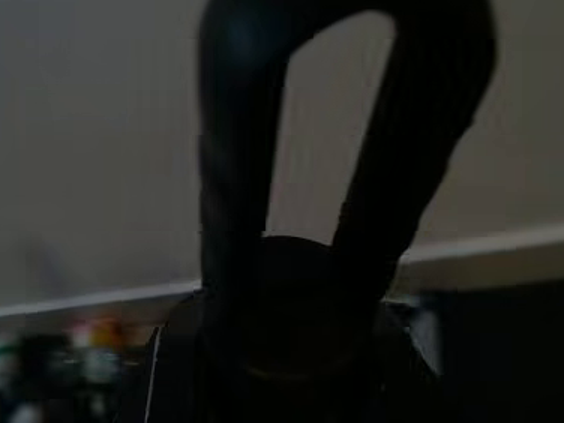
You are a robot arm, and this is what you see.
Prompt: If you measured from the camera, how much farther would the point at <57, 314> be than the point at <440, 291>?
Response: Approximately 16 centimeters.

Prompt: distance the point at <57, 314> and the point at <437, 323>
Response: Close to 62 centimeters.

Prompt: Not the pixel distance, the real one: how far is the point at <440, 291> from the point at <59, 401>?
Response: The distance is about 62 centimeters.

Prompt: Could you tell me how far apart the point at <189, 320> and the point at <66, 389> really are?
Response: It comes to 100 centimeters.

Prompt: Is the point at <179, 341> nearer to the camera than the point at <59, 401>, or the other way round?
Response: The point at <179, 341> is the nearer one.

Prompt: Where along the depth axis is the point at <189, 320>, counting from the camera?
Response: 9 centimeters.

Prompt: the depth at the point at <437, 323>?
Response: Somewhere near 83 centimeters.

